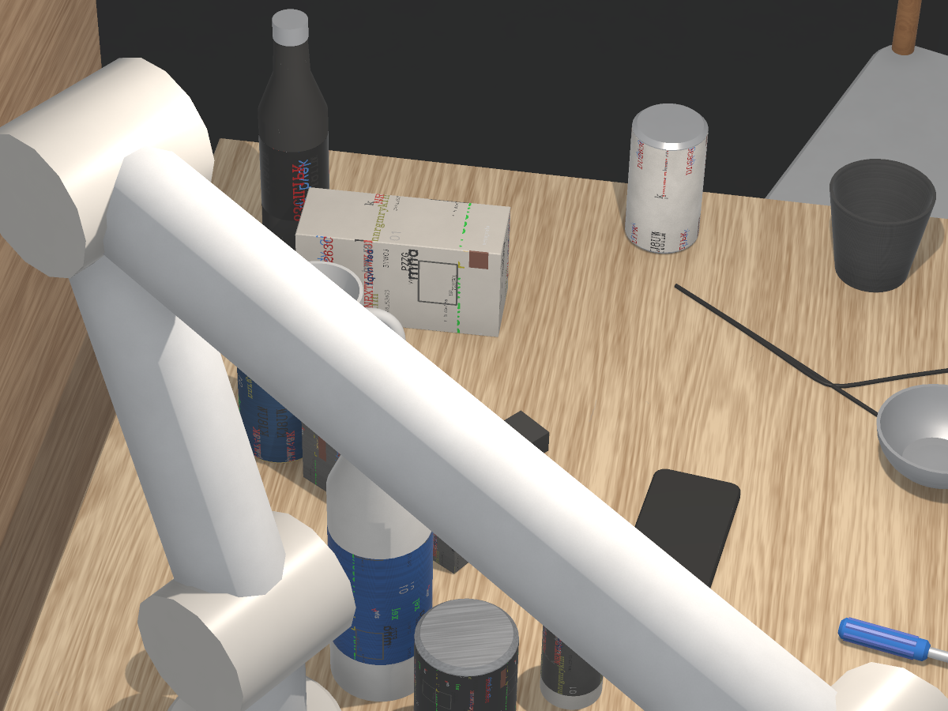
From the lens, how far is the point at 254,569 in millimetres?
1839

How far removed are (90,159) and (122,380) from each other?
164mm

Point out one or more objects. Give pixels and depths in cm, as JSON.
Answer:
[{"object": "cup", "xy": [878, 221], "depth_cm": 234.2}]

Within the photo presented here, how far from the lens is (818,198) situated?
3.202 meters

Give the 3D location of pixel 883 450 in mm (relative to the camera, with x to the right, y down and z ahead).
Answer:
(329, 76, 2211)

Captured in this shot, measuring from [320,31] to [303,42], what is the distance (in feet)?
6.411

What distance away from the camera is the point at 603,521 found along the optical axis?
5.134ft

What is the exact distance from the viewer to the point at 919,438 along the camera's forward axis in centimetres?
226.1

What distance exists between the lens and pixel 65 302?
2510mm

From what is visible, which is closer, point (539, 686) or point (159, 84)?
point (159, 84)

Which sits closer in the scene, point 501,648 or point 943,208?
point 501,648

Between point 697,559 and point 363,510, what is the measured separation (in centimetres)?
34.4

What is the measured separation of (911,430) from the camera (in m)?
2.260

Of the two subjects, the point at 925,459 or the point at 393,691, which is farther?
the point at 925,459

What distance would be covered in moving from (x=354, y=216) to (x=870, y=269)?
45.0 centimetres

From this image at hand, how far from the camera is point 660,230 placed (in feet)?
7.940

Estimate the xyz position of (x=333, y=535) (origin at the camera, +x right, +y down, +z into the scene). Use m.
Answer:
(-0.099, 0.127, 1.952)

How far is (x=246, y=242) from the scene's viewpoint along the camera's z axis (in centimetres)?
166.1
